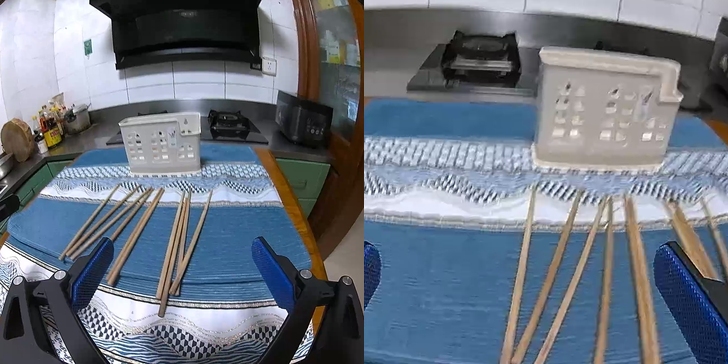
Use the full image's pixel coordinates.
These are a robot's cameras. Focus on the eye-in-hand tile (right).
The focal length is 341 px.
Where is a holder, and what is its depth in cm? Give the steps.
Pixel: (605, 117)
Edge pixels: (603, 171), (612, 52)
Span in pixels = sqrt((612 - 603)**2 + (171 - 52)**2) = 119 px
Actual span ~ 15.9 cm
Depth = focal length * actual span / span in pixels = 341 * 15.9 / 119 = 45.6 cm
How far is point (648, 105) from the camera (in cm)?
41.0
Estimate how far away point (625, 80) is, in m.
0.389
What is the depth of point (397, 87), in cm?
72.9
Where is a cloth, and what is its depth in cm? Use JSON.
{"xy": [431, 277], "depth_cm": 28.2}
